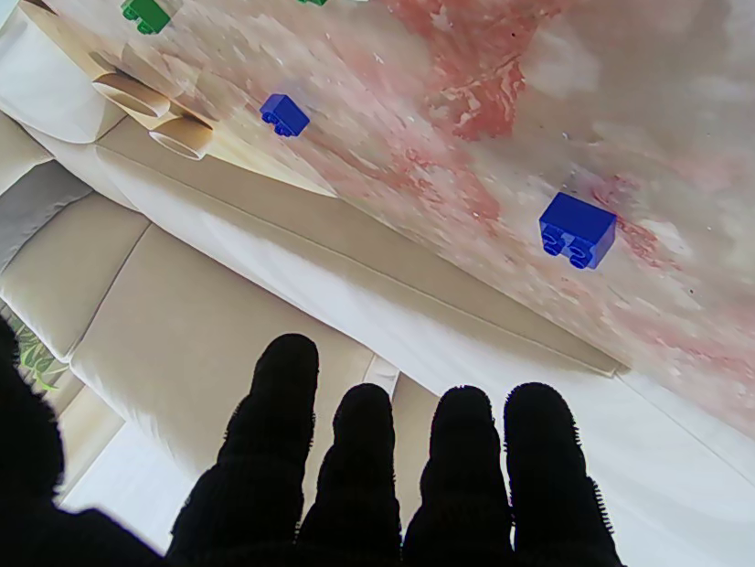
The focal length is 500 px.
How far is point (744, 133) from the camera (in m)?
0.16
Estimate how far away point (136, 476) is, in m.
0.58
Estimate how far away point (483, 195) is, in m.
0.32
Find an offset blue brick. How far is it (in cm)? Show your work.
Location: (576, 223)
Edges: (543, 215), (609, 247)
Apparent size = sqrt((609 - 543)^2 + (247 - 215)^2) = 73 px
True size: about 3.6 cm
Depth = focal length * true size / apparent size = 500 * 3.6 / 73 = 24.7 cm
